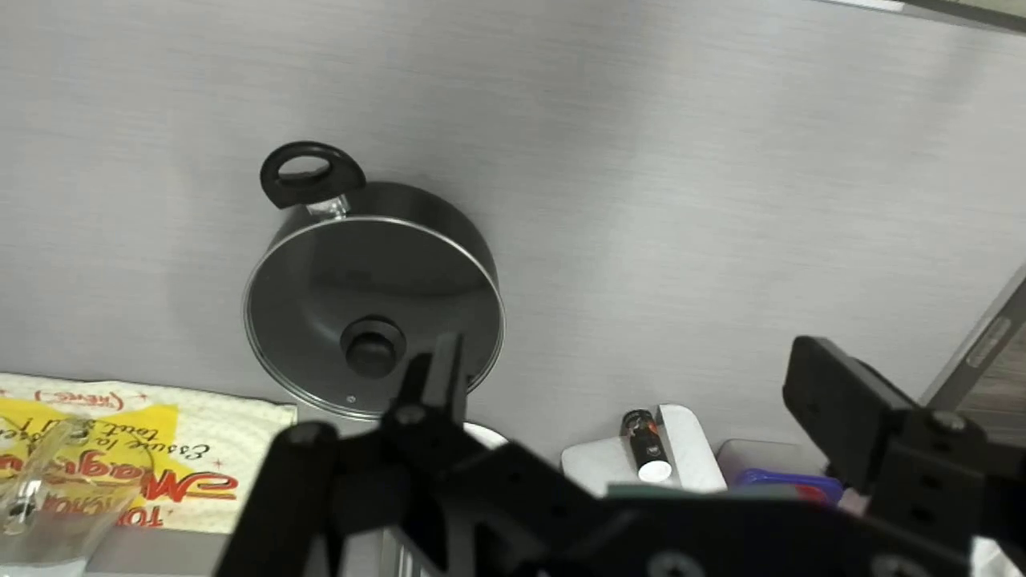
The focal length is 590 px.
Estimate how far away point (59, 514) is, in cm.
77.3
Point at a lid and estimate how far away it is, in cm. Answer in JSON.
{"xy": [325, 295], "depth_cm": 60.8}
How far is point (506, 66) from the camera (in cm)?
54.2
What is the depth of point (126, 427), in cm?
78.1
